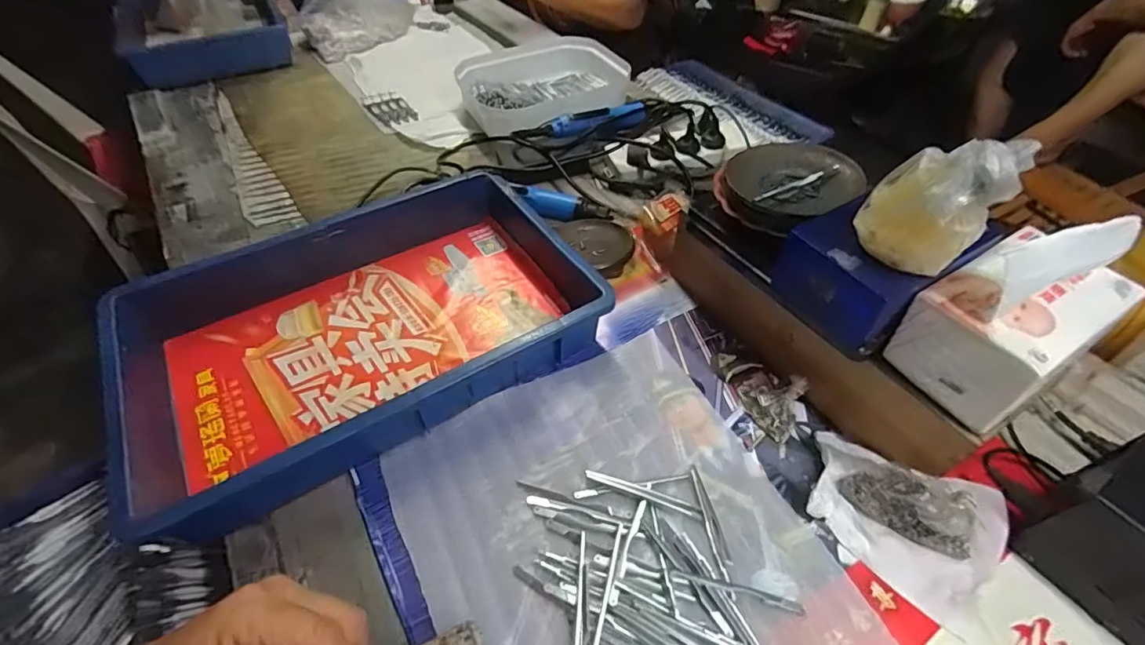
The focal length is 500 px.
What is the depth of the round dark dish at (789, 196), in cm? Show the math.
Endpoints: (727, 210), (840, 152)
True span ≈ 11.8 cm
Span in pixels = sqrt((840 - 727)^2 + (210 - 152)^2) = 127 px
Depth = focal length * true span / span in pixels = 500 * 11.8 / 127 = 46.5 cm
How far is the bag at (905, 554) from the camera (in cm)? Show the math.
Endpoints: (807, 501), (997, 565)
True span ≈ 16.2 cm
Span in pixels = sqrt((997 - 807)^2 + (565 - 501)^2) = 200 px
Depth = focal length * true span / span in pixels = 500 * 16.2 / 200 = 40.5 cm
